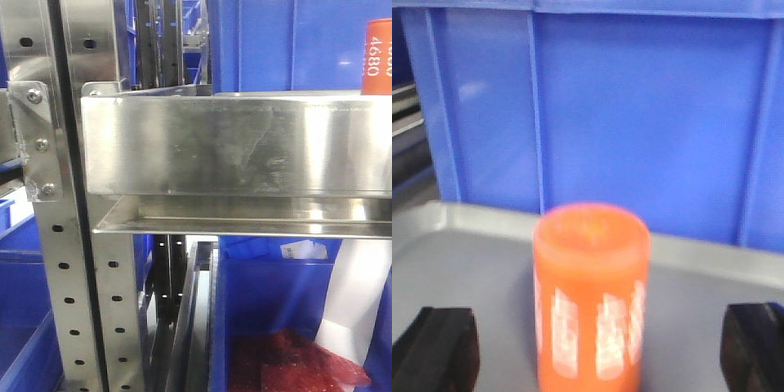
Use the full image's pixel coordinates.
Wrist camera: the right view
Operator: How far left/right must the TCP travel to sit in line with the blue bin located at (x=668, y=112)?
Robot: right by 4.8 cm
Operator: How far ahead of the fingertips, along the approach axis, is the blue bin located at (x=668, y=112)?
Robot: 18.2 cm
